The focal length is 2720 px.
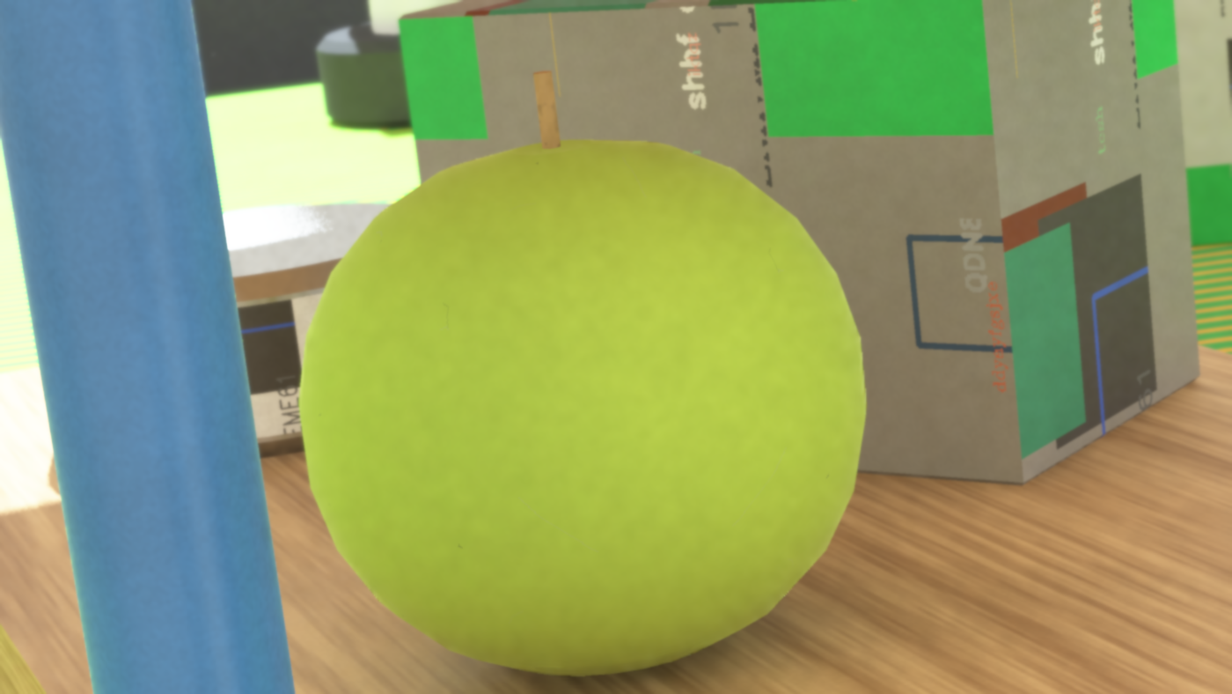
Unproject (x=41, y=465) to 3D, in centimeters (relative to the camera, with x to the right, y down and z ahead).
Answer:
(-11.1, 2.3, 52.6)

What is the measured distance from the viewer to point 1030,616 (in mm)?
375

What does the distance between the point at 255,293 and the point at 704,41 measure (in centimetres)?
10.4

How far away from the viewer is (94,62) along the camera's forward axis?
0.844 ft

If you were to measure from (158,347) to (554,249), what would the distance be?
0.284ft

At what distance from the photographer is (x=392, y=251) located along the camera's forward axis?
1.157 ft

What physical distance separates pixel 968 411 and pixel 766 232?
0.10 meters

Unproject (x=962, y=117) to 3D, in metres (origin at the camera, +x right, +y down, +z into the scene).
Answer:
(0.054, -0.036, 0.425)

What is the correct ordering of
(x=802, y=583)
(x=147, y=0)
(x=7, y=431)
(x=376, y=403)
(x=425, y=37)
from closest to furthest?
(x=147, y=0)
(x=376, y=403)
(x=802, y=583)
(x=425, y=37)
(x=7, y=431)

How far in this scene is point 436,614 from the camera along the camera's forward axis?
0.35 metres

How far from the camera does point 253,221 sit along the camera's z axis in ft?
1.85

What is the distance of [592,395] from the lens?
33.5cm

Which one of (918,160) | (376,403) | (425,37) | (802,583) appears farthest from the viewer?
(425,37)

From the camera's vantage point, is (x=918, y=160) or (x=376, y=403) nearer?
(x=376, y=403)

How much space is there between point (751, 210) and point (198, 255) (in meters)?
0.11

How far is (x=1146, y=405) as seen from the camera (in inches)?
18.50

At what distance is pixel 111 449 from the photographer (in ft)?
0.87

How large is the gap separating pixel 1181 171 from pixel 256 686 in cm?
25.3

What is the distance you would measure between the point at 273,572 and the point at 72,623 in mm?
155

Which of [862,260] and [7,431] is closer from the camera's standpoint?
[862,260]

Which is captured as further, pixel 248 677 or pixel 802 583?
pixel 802 583

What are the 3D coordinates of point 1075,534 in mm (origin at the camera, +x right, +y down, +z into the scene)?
(69, 28, 408)

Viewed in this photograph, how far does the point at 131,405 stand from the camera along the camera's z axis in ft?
0.87
